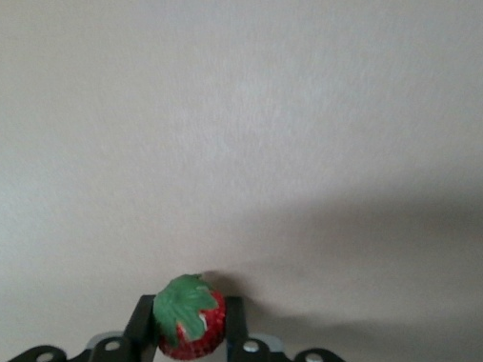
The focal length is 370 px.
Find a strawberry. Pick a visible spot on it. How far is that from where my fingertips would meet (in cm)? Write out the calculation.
Where the fingertips would meet: at (193, 318), depth ≈ 16.4 cm
Strawberry: at (191, 321), depth ≈ 13.2 cm
Ahead = object depth − fingertip depth = 13.2 − 16.4 = -3.2 cm
Right of the fingertips ≈ 0.2 cm
Down from the fingertips ≈ -1.1 cm
Total distance = √(ahead² + right² + down²) = √((-3.2)² + 0.2² + (-1.1)²) = 3.4 cm
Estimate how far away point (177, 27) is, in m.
0.165
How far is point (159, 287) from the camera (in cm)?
17.5
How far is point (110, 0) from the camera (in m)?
0.177
